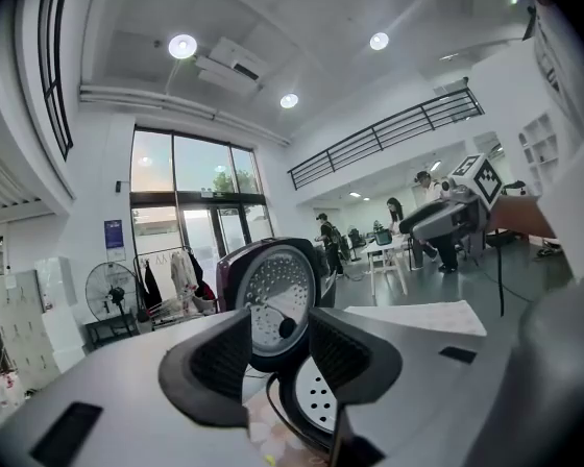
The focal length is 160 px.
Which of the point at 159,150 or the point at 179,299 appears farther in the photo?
the point at 159,150

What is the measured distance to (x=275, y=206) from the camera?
4703mm

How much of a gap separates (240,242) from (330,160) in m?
3.604

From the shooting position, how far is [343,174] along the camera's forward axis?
175.94 inches

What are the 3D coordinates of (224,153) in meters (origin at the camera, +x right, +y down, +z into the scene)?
(-1.934, -2.348, 4.060)

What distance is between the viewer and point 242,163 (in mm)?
4519

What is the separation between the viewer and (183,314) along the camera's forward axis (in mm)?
1902

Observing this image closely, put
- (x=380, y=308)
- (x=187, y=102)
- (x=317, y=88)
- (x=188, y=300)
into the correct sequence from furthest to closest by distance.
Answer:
(x=317, y=88) → (x=187, y=102) → (x=188, y=300) → (x=380, y=308)

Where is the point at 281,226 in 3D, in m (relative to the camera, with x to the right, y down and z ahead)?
(-0.327, -0.202, 4.681)

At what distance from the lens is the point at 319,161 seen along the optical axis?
16.035ft

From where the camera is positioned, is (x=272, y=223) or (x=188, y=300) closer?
(x=188, y=300)

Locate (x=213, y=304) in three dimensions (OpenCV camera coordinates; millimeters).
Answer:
(-1093, 1015, 1944)

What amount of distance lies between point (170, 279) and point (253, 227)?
249.3 centimetres

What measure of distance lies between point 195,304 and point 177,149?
3.501 metres

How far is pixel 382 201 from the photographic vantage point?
6203 millimetres

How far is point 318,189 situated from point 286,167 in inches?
62.40

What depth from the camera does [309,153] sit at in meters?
5.100

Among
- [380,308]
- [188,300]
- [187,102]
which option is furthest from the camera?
[187,102]

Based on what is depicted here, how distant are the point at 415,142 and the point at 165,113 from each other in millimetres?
6132

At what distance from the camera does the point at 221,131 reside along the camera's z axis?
11.886ft

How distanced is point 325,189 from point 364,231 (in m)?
3.051

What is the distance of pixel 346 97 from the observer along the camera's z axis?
13.205 ft

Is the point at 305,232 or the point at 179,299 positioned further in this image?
the point at 305,232
